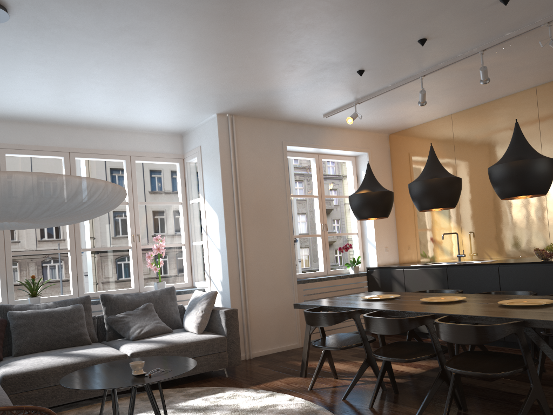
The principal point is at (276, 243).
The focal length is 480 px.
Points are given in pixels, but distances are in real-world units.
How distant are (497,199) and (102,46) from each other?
458 centimetres

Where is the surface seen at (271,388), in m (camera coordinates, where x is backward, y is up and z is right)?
(-4.14, -1.26, -0.04)

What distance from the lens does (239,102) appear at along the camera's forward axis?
5.06m

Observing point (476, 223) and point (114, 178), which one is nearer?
point (476, 223)

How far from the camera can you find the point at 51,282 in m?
53.5

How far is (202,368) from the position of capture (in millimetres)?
4467

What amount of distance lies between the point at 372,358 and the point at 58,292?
55943 mm

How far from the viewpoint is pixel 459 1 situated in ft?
10.8

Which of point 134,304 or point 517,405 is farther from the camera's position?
point 134,304

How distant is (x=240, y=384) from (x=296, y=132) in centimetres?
322

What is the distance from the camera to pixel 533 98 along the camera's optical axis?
209 inches

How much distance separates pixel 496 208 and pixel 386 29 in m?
3.01

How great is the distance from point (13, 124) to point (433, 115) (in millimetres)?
4948

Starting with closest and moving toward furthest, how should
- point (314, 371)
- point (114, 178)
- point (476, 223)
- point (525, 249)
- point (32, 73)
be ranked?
1. point (32, 73)
2. point (314, 371)
3. point (525, 249)
4. point (476, 223)
5. point (114, 178)

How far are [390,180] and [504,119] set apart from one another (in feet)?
5.91

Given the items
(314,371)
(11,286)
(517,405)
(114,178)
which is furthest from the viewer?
(114,178)

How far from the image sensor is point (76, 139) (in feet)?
17.8

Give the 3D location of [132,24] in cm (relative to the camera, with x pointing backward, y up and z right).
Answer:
(-326, 149, -98)

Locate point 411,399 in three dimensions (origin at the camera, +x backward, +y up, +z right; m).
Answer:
(-3.56, -1.16, 1.01)

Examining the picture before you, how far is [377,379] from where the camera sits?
3.55 metres

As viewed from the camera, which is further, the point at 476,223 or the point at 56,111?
the point at 476,223

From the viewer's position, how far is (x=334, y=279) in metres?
6.23

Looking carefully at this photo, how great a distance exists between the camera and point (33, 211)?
8.44ft
